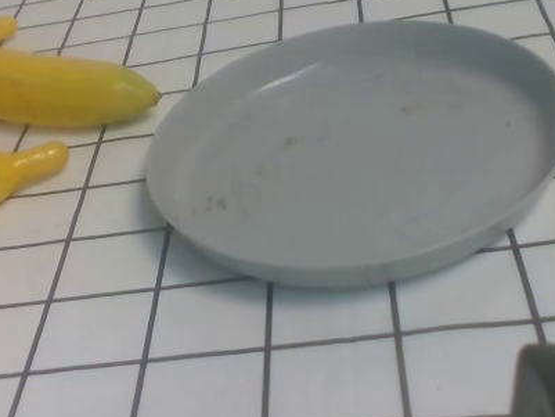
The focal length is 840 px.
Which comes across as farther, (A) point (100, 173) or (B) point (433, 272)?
(A) point (100, 173)

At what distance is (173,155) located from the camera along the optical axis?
0.41 metres

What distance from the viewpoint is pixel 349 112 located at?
0.42 m

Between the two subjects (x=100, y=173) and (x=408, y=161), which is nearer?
(x=408, y=161)

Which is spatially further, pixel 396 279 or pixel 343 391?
pixel 396 279

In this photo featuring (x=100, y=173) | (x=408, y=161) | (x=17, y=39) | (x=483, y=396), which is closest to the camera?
(x=483, y=396)

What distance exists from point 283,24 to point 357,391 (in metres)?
0.29

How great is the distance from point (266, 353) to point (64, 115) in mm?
206

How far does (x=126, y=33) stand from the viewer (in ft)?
1.80

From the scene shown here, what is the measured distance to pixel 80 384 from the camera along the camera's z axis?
1.036 ft

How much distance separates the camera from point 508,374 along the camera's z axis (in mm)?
284

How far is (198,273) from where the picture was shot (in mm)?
353

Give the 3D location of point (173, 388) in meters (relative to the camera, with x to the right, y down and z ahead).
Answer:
(-0.038, 0.066, 0.306)

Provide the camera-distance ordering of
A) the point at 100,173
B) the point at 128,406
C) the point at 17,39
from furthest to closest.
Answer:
1. the point at 17,39
2. the point at 100,173
3. the point at 128,406

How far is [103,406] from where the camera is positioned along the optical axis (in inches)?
12.02

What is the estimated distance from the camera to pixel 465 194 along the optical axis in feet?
1.17

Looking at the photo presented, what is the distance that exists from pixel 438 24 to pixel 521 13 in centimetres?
6.1

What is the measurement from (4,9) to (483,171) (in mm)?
402

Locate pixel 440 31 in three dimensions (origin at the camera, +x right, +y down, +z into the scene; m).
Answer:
(0.083, -0.090, 0.437)

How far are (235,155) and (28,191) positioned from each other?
10.8 centimetres

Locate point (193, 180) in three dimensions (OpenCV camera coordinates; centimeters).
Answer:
(-4.0, -1.3, 40.1)

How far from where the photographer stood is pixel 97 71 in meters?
0.44

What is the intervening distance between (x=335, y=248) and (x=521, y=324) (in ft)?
0.27
